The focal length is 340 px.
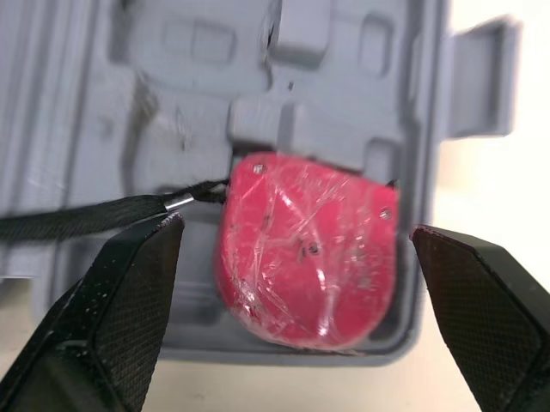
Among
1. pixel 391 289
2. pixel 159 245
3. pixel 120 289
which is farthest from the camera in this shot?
pixel 391 289

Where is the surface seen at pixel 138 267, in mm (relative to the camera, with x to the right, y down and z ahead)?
(-28, 12, 68)

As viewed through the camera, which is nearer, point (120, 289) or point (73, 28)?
point (120, 289)

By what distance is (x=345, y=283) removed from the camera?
101 millimetres

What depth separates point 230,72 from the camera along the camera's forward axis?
11.6 cm

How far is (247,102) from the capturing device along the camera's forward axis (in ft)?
0.371

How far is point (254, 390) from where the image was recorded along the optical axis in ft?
0.371

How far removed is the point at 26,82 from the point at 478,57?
0.145m

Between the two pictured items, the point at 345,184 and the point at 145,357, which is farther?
the point at 345,184

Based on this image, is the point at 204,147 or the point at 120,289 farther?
the point at 204,147

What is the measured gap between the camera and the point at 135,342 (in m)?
0.066

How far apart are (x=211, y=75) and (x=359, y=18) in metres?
0.061

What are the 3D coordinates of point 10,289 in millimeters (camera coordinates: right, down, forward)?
(-79, 24, 99)

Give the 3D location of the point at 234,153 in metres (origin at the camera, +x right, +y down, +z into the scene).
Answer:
(-0.014, -0.019, 0.114)

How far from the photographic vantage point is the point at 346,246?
0.104 m

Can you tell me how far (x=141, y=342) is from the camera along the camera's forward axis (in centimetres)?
6.9

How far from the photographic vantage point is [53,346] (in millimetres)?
52

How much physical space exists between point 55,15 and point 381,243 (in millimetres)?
118

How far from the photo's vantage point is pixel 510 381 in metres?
0.062

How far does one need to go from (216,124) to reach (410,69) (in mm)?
77

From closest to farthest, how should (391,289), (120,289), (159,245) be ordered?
(120,289)
(159,245)
(391,289)

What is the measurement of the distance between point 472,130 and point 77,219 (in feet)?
0.424

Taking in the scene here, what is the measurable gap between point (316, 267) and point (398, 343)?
0.144 ft
